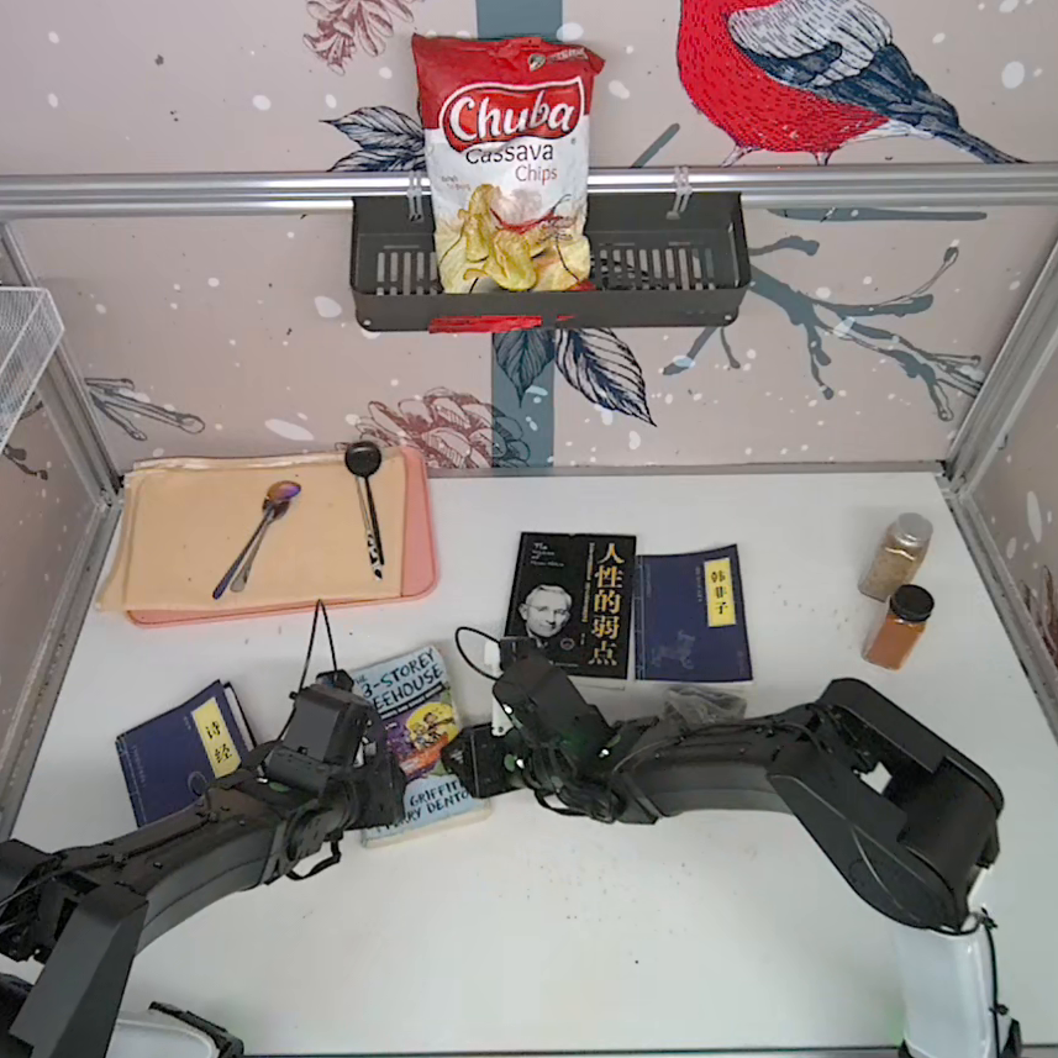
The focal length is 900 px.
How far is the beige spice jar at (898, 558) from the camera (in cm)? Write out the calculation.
Edges: (876, 600), (919, 515)
Real span ≈ 11.4 cm
Apparent span = √((919 - 876)² + (600 - 515)²) = 95 px
Depth = focal length · real span / apparent span = 900 · 11.4 / 95 = 108.0 cm
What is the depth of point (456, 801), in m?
0.911
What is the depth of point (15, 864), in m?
0.471
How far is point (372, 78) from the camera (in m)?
0.895
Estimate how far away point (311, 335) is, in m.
1.112
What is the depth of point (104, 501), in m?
1.263
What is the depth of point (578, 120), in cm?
82.9
